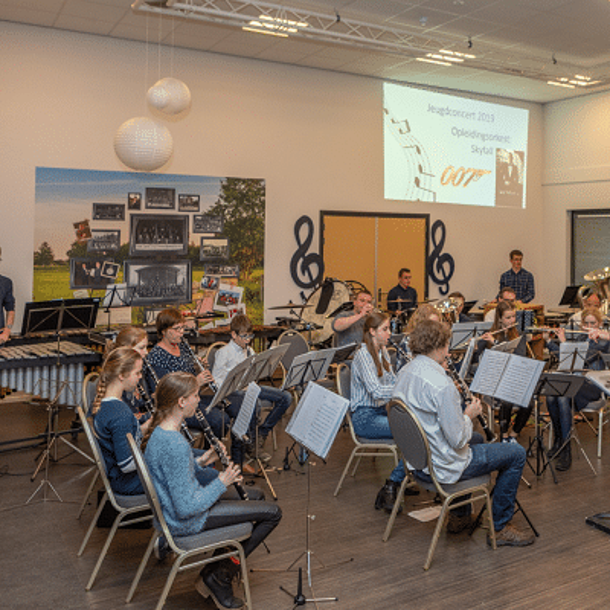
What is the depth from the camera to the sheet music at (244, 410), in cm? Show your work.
Edge pixels: (256, 383), (236, 437)
Real size parallel to the image plane ≈ 34.9 cm
Apparent size = √((256 − 236)² + (437 − 383)²) = 58 px
Focal length ≈ 720 px
Depth = focal length × real size ÷ apparent size = 720 × 34.9 ÷ 58 = 433.2 cm
